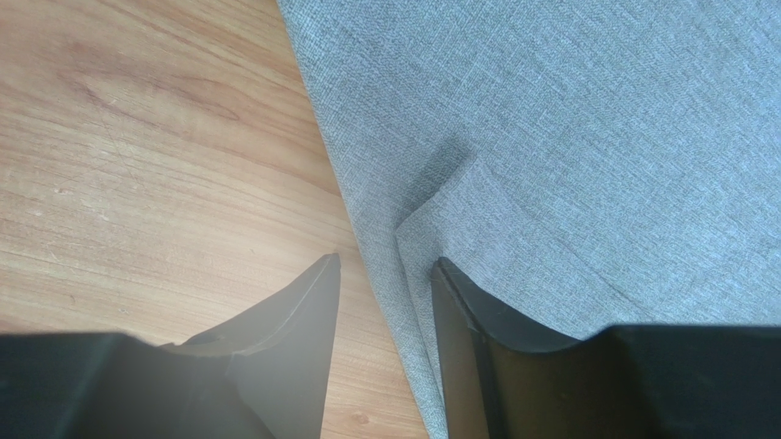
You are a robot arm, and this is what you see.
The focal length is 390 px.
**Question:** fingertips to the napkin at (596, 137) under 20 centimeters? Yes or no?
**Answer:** Yes

